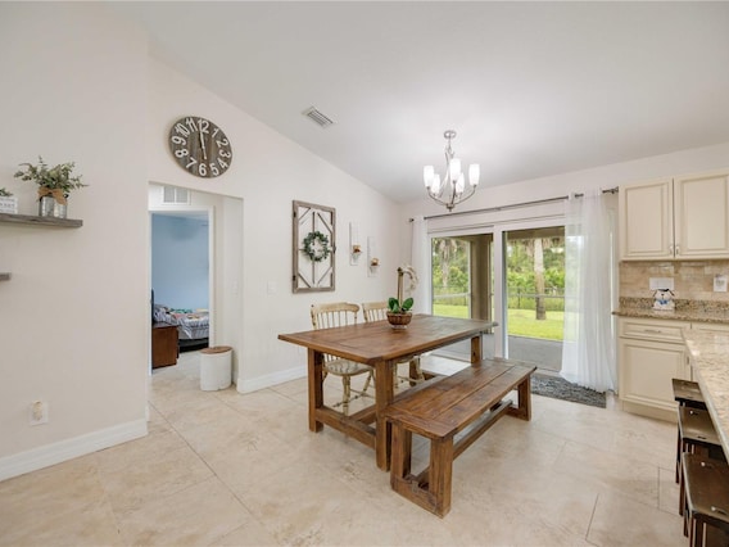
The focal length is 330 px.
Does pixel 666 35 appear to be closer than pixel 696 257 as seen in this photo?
Yes

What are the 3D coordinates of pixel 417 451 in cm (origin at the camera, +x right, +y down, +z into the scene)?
(38, 126, 238)

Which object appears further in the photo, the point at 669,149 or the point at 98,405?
the point at 669,149

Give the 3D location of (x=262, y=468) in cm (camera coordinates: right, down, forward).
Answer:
(-66, 125, 214)

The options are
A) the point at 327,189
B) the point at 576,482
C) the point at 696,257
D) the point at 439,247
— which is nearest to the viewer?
the point at 576,482

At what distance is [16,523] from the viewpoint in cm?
166

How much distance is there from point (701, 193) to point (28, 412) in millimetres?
5255

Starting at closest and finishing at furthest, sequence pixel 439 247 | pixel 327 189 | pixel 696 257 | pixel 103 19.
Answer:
pixel 103 19, pixel 696 257, pixel 327 189, pixel 439 247

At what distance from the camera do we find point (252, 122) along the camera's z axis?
3.53 metres

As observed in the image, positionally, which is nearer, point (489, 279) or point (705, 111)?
point (705, 111)

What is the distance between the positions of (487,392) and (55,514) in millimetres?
2524

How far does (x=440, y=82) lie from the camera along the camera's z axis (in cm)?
268

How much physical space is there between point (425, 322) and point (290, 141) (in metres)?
2.55

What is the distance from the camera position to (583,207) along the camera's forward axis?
12.0 feet

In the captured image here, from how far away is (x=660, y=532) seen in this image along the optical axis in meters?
1.63

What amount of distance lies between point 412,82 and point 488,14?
0.74 metres

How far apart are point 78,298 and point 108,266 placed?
28cm

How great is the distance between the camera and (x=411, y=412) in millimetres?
1916

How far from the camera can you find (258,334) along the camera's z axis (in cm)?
361

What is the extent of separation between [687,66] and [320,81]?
2.66 m

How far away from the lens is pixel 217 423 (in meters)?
2.78

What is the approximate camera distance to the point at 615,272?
140 inches

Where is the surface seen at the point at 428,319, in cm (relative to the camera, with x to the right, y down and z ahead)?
(66, 48, 350)
